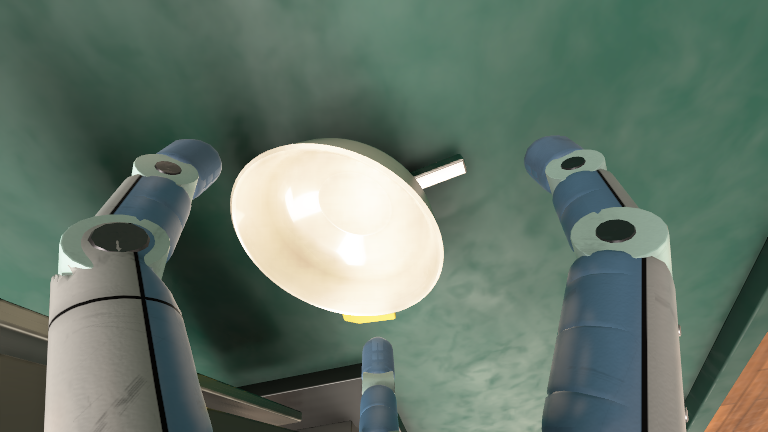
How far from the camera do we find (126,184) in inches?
3.03

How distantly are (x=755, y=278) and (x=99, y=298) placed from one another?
455 mm

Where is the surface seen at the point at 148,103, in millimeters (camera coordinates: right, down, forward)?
(-148, -71, 183)

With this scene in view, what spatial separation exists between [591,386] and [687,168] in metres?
0.27

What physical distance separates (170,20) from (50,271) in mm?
243

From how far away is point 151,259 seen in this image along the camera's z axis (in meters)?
0.06

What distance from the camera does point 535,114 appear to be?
7.64 inches

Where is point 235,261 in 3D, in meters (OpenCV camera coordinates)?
(-0.127, 0.039, 0.248)

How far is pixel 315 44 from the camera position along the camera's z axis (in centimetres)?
17.0

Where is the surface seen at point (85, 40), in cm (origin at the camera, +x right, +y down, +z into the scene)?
(-17.0, -10.0, 16.5)

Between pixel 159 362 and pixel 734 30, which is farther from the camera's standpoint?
pixel 734 30

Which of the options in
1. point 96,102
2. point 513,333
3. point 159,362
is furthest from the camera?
point 513,333

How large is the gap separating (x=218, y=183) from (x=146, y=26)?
3.81 inches

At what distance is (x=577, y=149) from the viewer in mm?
97

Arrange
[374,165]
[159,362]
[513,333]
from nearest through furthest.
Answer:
[159,362], [374,165], [513,333]

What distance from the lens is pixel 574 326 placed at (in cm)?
5.7

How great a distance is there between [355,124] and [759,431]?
13.082ft

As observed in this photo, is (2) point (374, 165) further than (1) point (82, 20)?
No

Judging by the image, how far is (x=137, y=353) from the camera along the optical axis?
0.05m

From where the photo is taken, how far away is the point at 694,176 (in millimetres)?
222

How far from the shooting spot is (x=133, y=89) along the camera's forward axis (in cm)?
17.8

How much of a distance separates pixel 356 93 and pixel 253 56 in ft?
0.21
